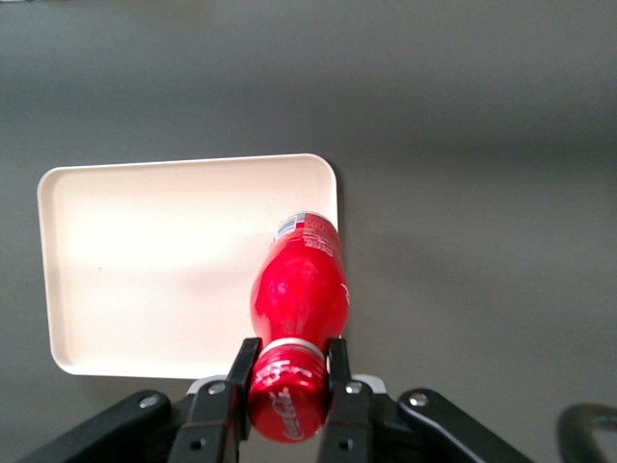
What's the depth of the surface at column 467, row 247 in this frame?
A) 40.4 centimeters
B) 20.2 centimeters
C) 81.0 centimeters
D) 10.1 centimeters
Answer:
A
Which has the lower depth value, the coke bottle at column 300, row 289 or the tray at column 116, row 280?
A) the coke bottle
B) the tray
Answer:
A
How far does the surface at column 473, row 148 lie from the point of view of this shot?
A) 39.7 centimeters
B) 21.4 centimeters
Answer:
A
Of the surface at column 285, row 439 and the surface at column 17, row 70, which lies nearer to the camera?
A) the surface at column 285, row 439
B) the surface at column 17, row 70
Answer:
A
Check whether the distance from the camera to the surface at column 160, row 350 exceeds 30 centimeters.
A) No
B) Yes
Answer:
B
